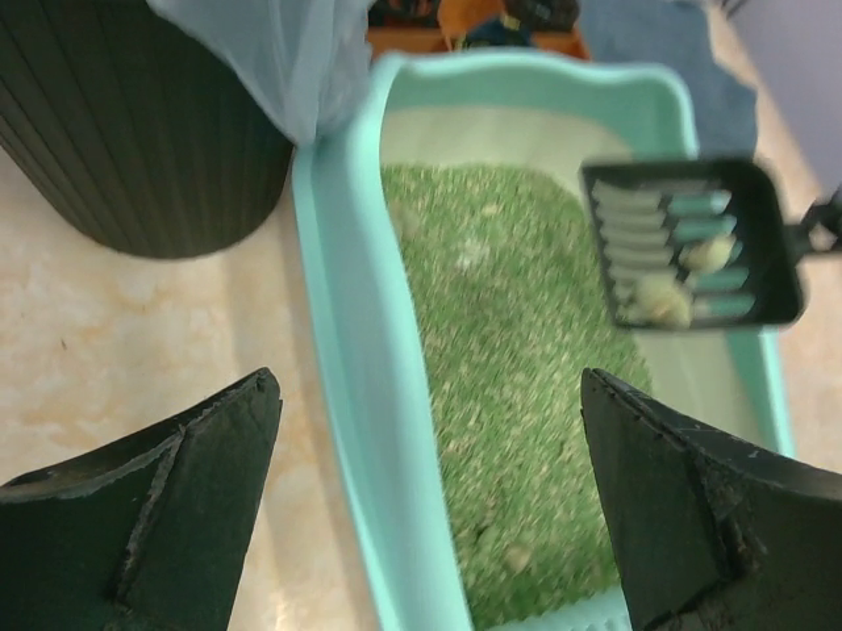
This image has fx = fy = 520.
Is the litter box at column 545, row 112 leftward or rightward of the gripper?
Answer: The answer is right.
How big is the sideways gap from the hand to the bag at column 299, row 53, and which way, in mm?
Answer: Best guess: 56 millimeters left.
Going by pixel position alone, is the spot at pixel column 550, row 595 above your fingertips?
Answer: No.
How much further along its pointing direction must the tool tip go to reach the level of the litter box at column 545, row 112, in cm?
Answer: 33.7 centimeters along the approach axis.
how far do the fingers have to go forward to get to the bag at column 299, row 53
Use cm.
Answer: The bag at column 299, row 53 is 13.8 centimeters ahead.
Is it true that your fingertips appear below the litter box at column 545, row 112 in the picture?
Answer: Yes.
